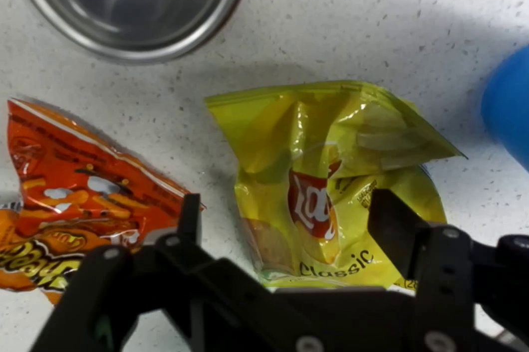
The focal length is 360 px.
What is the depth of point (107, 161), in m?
0.201
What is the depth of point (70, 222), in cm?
18.5
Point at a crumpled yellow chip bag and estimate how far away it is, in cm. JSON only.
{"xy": [320, 192], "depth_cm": 16.2}
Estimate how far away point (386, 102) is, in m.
0.156
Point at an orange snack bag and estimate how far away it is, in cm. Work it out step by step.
Position in the image: (96, 192)
Endpoints: (5, 289), (101, 138)
Span in the image = sqrt((101 - 5)**2 + (289 - 138)**2) = 179 px
Real span ~ 9.7 cm
Depth = focal length * real span / span in the image = 360 * 9.7 / 179 = 19.5 cm
